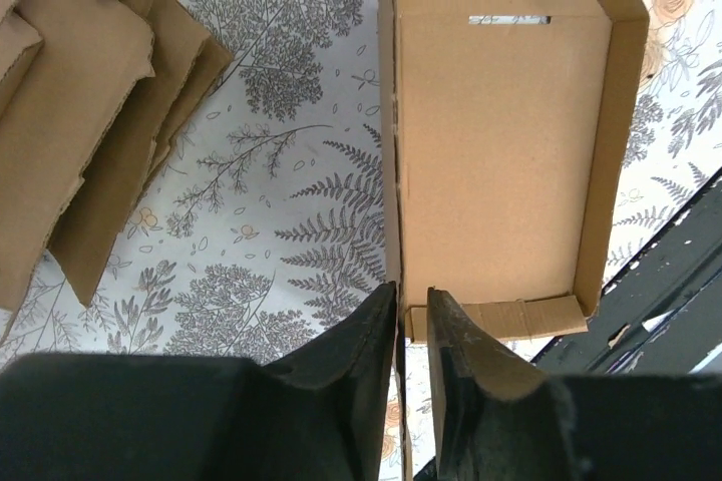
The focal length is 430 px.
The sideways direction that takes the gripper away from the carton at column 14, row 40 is right.
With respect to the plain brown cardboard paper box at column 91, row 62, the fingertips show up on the right side of the frame.
